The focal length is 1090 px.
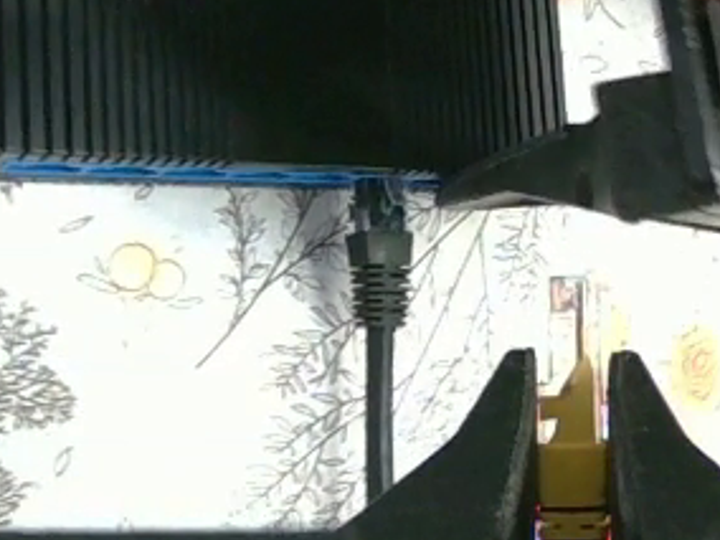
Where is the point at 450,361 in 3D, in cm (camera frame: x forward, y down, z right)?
(27.9, 2.3, 2.4)

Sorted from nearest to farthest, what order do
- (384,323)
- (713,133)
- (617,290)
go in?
(713,133)
(384,323)
(617,290)

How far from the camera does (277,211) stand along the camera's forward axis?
26.0 centimetres

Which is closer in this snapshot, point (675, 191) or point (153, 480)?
point (675, 191)

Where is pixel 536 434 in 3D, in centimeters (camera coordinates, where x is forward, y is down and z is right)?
(11.2, 1.7, 1.8)

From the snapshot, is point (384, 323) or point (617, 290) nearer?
point (384, 323)

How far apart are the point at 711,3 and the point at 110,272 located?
0.14 meters

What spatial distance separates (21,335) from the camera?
0.757 feet

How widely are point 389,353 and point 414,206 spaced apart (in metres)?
0.04

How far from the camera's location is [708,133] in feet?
0.48

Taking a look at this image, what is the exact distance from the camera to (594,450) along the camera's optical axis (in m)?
0.12

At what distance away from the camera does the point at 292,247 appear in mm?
261

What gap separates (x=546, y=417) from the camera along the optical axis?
0.12 m

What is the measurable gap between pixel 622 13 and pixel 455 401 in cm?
13.2

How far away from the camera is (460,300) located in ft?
0.93

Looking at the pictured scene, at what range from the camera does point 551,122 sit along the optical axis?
0.881ft

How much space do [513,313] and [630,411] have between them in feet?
0.58

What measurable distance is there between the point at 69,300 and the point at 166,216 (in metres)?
0.03

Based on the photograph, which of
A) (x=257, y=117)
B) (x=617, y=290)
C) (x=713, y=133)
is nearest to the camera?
(x=713, y=133)

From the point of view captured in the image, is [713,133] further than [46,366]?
No

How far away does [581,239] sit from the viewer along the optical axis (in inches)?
11.99

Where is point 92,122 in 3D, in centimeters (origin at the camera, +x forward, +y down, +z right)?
(21.5, -2.7, -4.8)

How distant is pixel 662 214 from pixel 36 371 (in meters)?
0.13
